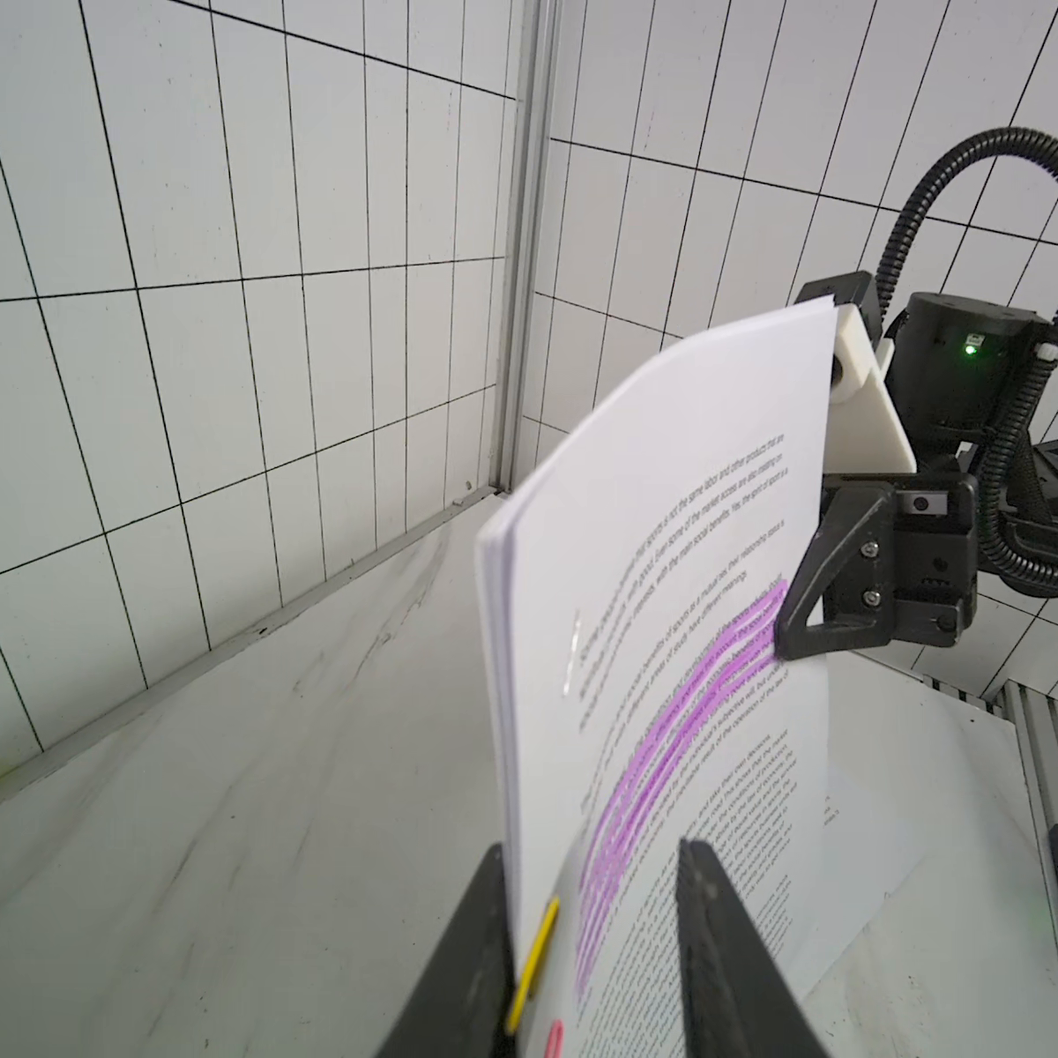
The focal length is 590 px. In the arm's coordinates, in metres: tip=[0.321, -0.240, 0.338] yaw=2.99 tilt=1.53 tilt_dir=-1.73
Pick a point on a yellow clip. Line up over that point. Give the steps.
Yellow clip: at (513, 1019)
Going straight down, the gripper lands at: (579, 904)
Gap right in the image: about -0.010 m
Gap up in the image: about -0.020 m
Image right, in the arm's axes = (cos(yaw), sin(yaw)) = (cos(2.99), sin(2.99)) = (-0.989, 0.151)
Image up, in the arm's axes = (-sin(yaw), cos(yaw)) = (-0.151, -0.989)
Move = gap right * image right + gap up * image up = -0.010 * (-0.989, 0.151) + (-0.020) * (-0.151, -0.989) = (0.013, 0.018) m
Target = tip + move = (0.321, -0.240) + (0.013, 0.018) = (0.334, -0.222) m
Length of the move = sqrt(0.013^2 + 0.018^2) = 0.022 m
Already lined up (within 0.02 m)? 0.022 >= 0.02, so no
